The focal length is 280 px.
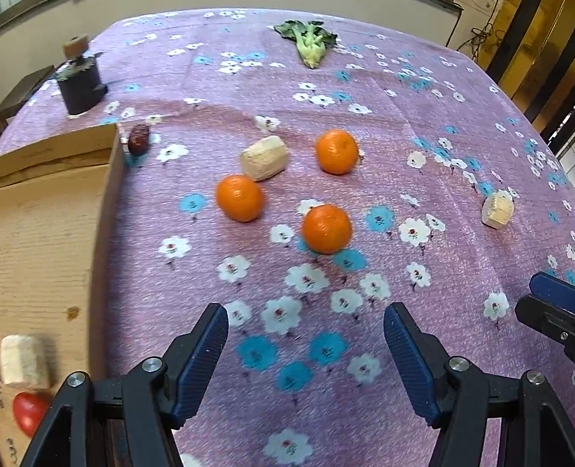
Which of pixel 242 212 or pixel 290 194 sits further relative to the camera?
pixel 290 194

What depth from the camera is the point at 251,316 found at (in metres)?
0.165

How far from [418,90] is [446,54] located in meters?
0.325

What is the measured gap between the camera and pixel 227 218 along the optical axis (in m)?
0.200

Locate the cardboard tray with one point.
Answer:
(42, 227)

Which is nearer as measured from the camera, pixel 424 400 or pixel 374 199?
pixel 424 400

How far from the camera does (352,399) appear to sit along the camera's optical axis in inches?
5.60

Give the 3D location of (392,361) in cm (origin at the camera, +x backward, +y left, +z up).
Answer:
(-15.6, -6.5, -8.1)

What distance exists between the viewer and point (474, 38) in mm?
966

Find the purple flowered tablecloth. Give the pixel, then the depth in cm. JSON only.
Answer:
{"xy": [365, 393], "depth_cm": 14.5}

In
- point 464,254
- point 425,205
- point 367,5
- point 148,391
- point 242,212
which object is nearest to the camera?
point 148,391

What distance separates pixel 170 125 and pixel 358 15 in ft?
3.967

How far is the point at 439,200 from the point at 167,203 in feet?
0.760

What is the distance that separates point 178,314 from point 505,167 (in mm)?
399

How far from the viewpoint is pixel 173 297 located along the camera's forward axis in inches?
6.47

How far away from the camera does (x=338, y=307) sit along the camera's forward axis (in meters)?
0.174

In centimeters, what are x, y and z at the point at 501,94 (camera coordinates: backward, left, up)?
(-43.5, -46.4, 30.8)

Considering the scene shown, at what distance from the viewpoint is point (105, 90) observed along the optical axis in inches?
10.19

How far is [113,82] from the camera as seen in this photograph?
0.290 m
